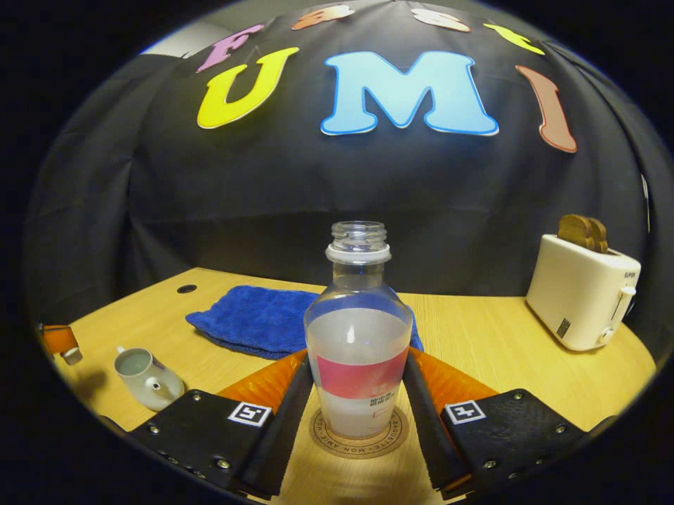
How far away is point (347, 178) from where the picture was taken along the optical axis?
41.2 cm

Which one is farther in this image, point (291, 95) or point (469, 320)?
point (291, 95)

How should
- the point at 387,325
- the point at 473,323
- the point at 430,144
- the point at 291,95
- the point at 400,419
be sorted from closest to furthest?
the point at 387,325 < the point at 400,419 < the point at 473,323 < the point at 430,144 < the point at 291,95

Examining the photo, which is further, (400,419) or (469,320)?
(469,320)

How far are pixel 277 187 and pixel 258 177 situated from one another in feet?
0.211

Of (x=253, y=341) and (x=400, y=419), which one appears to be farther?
(x=253, y=341)

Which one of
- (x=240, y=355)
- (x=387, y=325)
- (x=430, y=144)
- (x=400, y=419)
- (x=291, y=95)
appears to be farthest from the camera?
(x=291, y=95)

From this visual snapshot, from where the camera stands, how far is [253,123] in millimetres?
438

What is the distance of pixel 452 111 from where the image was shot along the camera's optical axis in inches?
12.03

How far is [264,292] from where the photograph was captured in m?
0.398

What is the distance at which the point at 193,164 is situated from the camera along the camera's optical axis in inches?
20.65

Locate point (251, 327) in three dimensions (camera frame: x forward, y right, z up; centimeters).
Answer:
(28.8, -12.3, -11.9)

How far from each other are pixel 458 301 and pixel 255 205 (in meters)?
0.497

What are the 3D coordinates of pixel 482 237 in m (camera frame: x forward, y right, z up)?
(0.356, 0.270, 0.034)

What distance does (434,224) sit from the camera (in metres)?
0.383

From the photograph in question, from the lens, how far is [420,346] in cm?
23.0

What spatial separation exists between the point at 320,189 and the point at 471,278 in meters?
0.362

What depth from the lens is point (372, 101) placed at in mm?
350

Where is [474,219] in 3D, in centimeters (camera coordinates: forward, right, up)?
(35.3, 25.0, 7.2)

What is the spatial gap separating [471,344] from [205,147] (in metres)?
0.788

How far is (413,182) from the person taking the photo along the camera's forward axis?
14.73 inches

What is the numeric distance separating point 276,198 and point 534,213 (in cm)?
54.2

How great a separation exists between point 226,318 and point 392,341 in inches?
11.94
